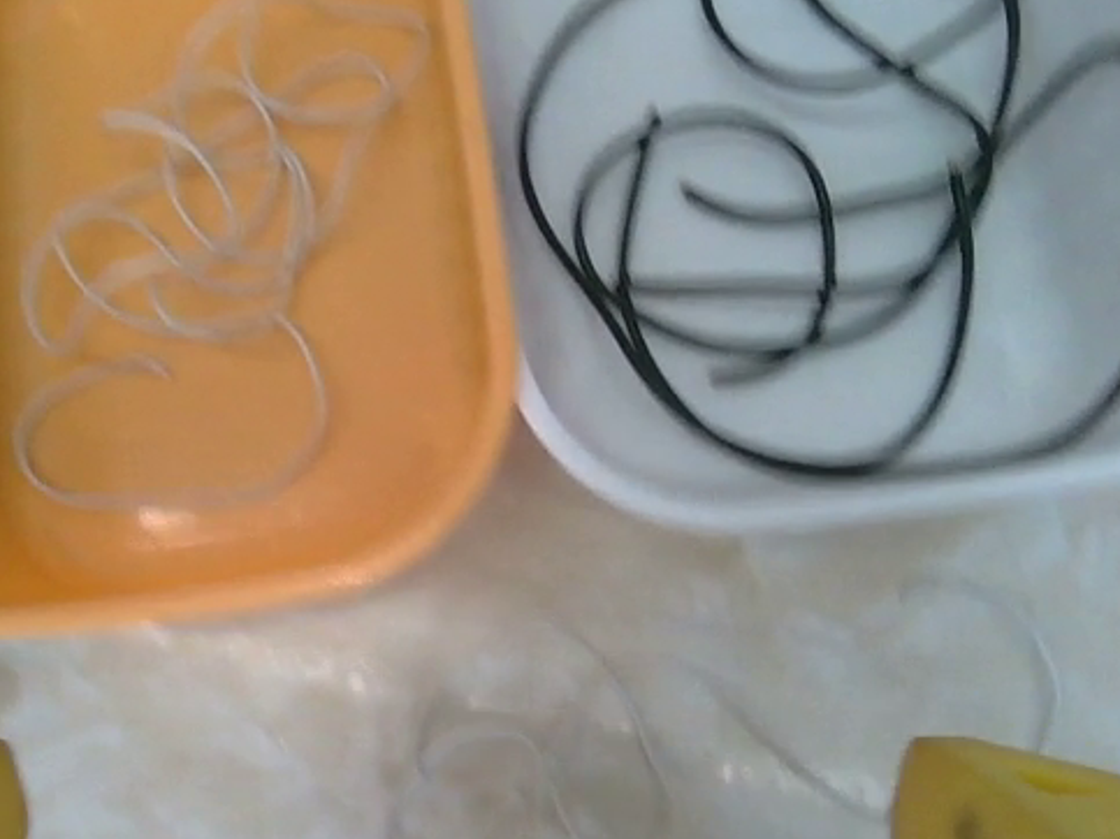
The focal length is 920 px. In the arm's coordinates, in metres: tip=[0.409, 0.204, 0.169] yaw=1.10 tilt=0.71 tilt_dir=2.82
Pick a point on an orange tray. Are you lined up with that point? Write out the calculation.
Orange tray: pixel (3, 8)
Going straight down, the gripper lands at: (530, 714)
Gap right in the image ≈ -0.163 m
Gap up in the image ≈ 0.220 m
Image right, in the arm's axes = (cos(yaw), sin(yaw)) = (cos(1.10), sin(1.10)) = (0.454, 0.891)
Image up, in the arm's axes = (-sin(yaw), cos(yaw)) = (-0.891, 0.454)
Move = gap right * image right + gap up * image up = -0.163 * (0.454, 0.891) + 0.220 * (-0.891, 0.454) = (-0.270, -0.045) m
Target = tip + move = (0.409, 0.204) + (-0.270, -0.045) = (0.139, 0.159) m
Distance to move = sqrt((-0.270)^2 + (-0.045)^2) = 0.274 m
Lined up (within 0.02 m)? 0.274 >= 0.02, so no
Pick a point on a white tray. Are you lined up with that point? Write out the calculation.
White tray: pixel (1081, 223)
Going straight down, the gripper lands at: (530, 714)
Gap right in the image ≈ 0.147 m
Gap up in the image ≈ 0.122 m
Image right, in the arm's axes = (cos(yaw), sin(yaw)) = (cos(1.10), sin(1.10)) = (0.454, 0.891)
Image up, in the arm's axes = (-sin(yaw), cos(yaw)) = (-0.891, 0.454)
Move = gap right * image right + gap up * image up = 0.147 * (0.454, 0.891) + 0.122 * (-0.891, 0.454) = (-0.042, 0.186) m
Target = tip + move = (0.409, 0.204) + (-0.042, 0.186) = (0.367, 0.390) m
Distance to move = sqrt((-0.042)^2 + 0.186^2) = 0.191 m
Lined up (within 0.02 m)? 0.191 >= 0.02, so no
